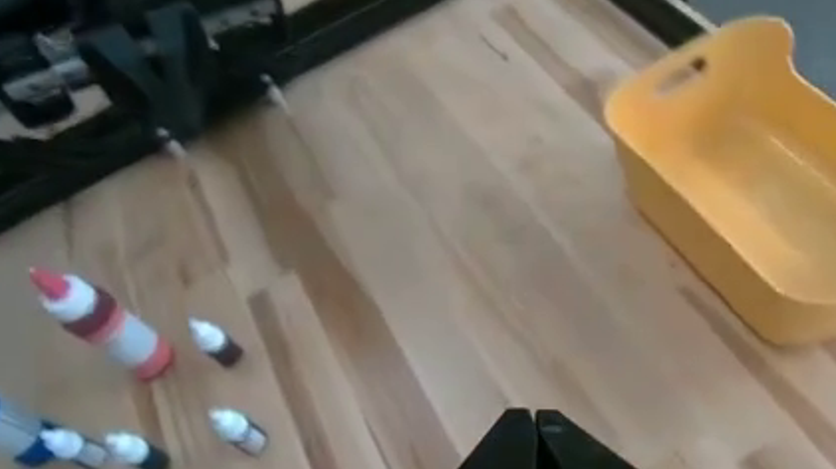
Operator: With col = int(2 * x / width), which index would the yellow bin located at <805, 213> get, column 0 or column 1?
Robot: column 1
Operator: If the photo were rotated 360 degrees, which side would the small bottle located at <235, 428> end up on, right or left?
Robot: left
